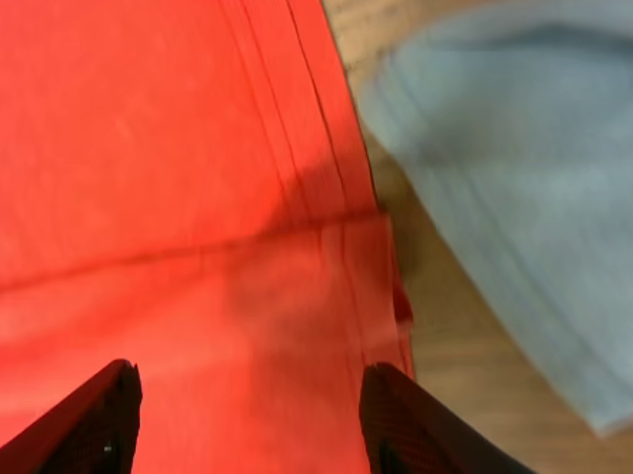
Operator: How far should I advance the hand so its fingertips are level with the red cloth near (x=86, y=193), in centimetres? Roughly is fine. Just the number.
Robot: 9
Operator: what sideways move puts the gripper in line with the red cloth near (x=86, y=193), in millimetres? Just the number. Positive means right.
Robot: -61
